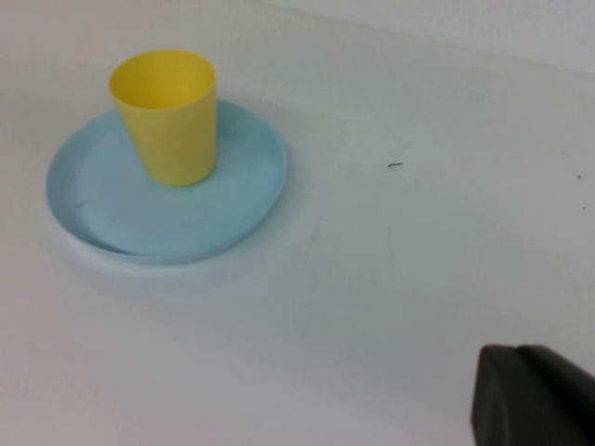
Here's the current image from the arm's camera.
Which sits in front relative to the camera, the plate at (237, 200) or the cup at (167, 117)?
cup
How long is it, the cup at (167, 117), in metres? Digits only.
0.101
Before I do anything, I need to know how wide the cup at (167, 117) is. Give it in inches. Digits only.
2.7
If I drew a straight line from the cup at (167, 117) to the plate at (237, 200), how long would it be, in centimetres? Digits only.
9.1
